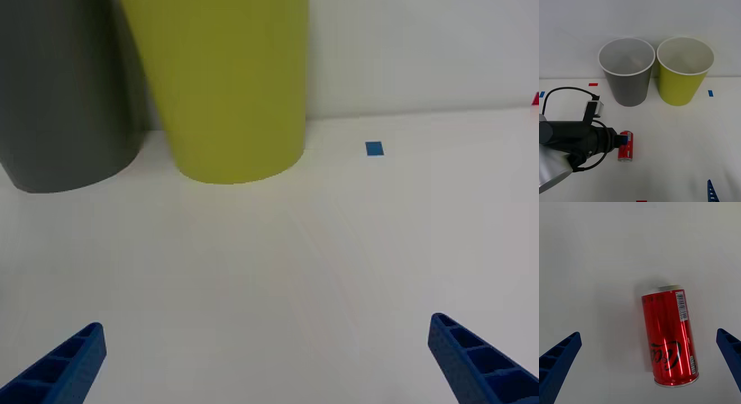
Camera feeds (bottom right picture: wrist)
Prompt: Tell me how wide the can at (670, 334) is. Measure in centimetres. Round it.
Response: Close to 5 cm.

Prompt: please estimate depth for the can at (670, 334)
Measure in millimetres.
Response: 195 mm, roughly.

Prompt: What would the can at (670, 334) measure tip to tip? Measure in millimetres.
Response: Approximately 99 mm.

